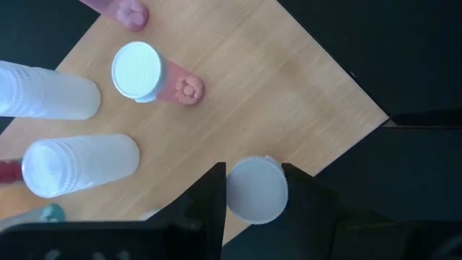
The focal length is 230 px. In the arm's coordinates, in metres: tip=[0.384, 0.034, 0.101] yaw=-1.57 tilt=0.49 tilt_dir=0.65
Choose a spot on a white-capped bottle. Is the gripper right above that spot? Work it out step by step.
White-capped bottle: pixel (257, 189)
Spot straight below the gripper: (254, 172)
Offset right in the image ≈ 0.005 m
Offset up in the image ≈ -0.004 m
Image right, in the arm's axes = (cos(yaw), sin(yaw)) = (cos(-1.57), sin(-1.57)) = (0.001, -1.000)
Image up, in the arm's axes = (-sin(yaw), cos(yaw)) = (1.000, 0.001)
Move = offset right × image right + offset up × image up = 0.005 × (0.001, -1.000) + (-0.004) × (1.000, 0.001) = (-0.004, -0.005) m
Target = tip + move = (0.384, 0.034) + (-0.004, -0.005) = (0.380, 0.029) m
Length of the move = √((-0.004)² + (-0.005)²) = 0.006 m
Lined up (within 0.02 m)? 0.006 < 0.02, so yes
